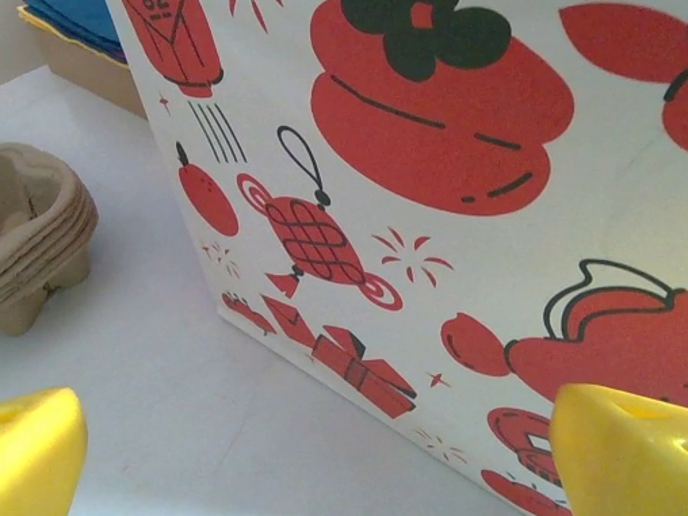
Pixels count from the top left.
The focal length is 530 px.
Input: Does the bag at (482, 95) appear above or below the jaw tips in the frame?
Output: Above
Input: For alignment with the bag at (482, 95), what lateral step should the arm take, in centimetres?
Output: Right 3.4 cm
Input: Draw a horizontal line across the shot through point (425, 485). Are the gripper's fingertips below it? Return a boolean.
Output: False
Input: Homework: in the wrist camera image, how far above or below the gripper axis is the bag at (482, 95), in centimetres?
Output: Up 4.7 cm
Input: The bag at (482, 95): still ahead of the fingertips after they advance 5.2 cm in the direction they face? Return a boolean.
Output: False
